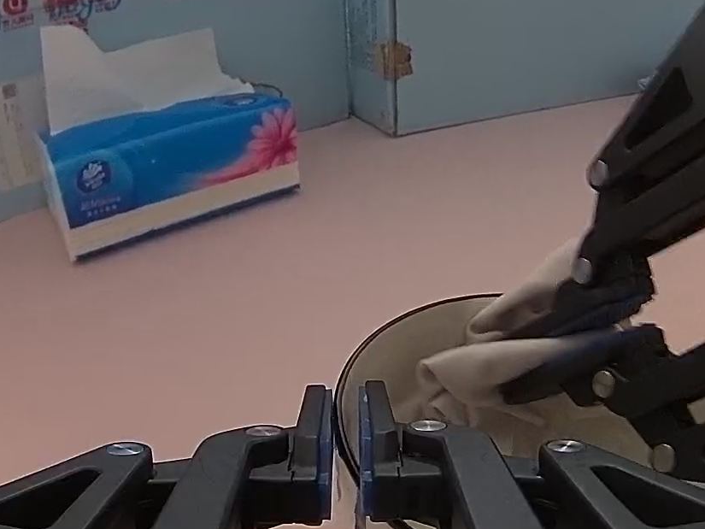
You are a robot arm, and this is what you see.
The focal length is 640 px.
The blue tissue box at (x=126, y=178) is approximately 7 centimeters in width.
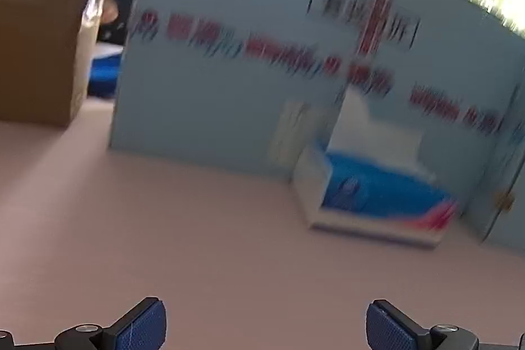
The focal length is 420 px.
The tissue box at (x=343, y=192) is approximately 7 centimeters in width.
